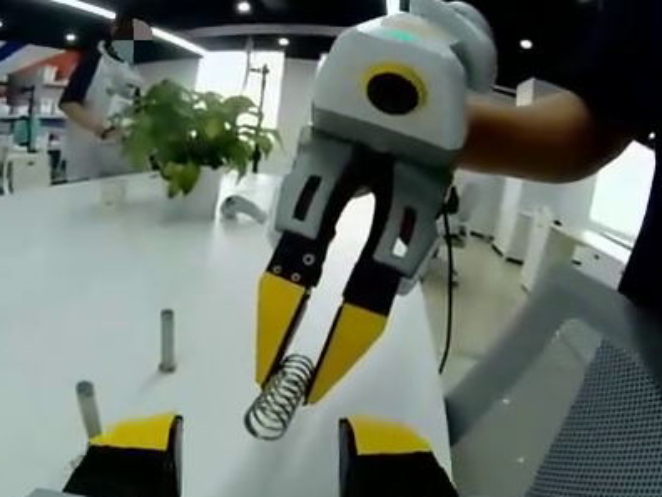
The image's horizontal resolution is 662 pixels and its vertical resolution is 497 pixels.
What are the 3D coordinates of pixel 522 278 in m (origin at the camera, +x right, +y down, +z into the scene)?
(2.380, 0.351, 3.892)

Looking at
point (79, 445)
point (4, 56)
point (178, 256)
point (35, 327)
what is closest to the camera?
point (79, 445)

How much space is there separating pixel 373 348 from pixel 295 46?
18.015ft

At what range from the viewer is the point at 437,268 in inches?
151.56

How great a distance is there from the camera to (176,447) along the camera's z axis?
81mm

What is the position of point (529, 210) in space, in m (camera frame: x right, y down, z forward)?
(2.939, -0.558, 4.593)

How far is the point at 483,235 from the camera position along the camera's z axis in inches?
209.03

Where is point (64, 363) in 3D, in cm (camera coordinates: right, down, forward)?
(-22.9, 10.3, 23.2)

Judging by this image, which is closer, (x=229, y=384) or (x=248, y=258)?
(x=229, y=384)

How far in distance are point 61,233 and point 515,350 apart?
740mm

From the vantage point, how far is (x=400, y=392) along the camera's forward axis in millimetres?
305

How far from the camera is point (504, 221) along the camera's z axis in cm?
492.8

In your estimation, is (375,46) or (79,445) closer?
(375,46)

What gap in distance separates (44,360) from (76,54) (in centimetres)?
568.9

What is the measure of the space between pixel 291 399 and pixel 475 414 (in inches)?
9.44

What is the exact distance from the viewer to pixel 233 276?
49.7 cm

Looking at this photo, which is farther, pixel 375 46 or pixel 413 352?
pixel 413 352

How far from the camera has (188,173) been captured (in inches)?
28.25

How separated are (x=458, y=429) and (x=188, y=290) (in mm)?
361

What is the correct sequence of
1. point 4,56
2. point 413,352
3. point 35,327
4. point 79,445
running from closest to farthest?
point 79,445 < point 35,327 < point 413,352 < point 4,56

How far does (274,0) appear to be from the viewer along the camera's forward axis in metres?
3.71

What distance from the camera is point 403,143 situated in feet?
0.51

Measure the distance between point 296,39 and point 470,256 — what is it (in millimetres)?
4054
